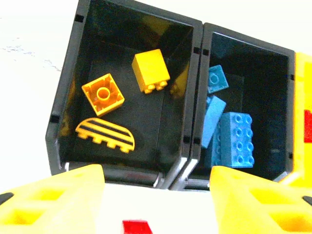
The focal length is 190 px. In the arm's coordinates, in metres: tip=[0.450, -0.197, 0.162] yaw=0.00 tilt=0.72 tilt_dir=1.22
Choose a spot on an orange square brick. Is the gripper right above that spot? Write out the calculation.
Orange square brick: at (102, 94)
Spot straight below the gripper: (123, 157)
Error right in the image ≈ -0.029 m
Error up in the image ≈ 0.068 m
Image right, in the arm's axes = (cos(yaw), sin(yaw)) = (cos(0.00), sin(0.00)) = (1.000, 0.000)
Image up, in the arm's axes = (-sin(yaw), cos(yaw)) = (0.000, 1.000)
Move = error right · image right + error up · image up = -0.029 · (1.000, 0.000) + 0.068 · (0.000, 1.000) = (-0.029, 0.068) m
New position = tip + move = (0.450, -0.197) + (-0.029, 0.068) = (0.421, -0.129) m
Length of the move = √((-0.029)² + 0.068²) = 0.074 m
Lined up (within 0.02 m)? 0.074 ≥ 0.02, so no
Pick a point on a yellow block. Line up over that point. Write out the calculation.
Yellow block: at (151, 70)
Spot straight below the gripper: (123, 157)
Error right in the image ≈ 0.024 m
Error up in the image ≈ 0.101 m
Image right, in the arm's axes = (cos(yaw), sin(yaw)) = (cos(0.00), sin(0.00)) = (1.000, 0.000)
Image up, in the arm's axes = (-sin(yaw), cos(yaw)) = (0.000, 1.000)
Move = error right · image right + error up · image up = 0.024 · (1.000, 0.000) + 0.101 · (0.000, 1.000) = (0.024, 0.101) m
New position = tip + move = (0.450, -0.197) + (0.024, 0.101) = (0.474, -0.096) m
Length of the move = √(0.024² + 0.101²) = 0.104 m
Already lined up (within 0.02 m)? 0.104 ≥ 0.02, so no
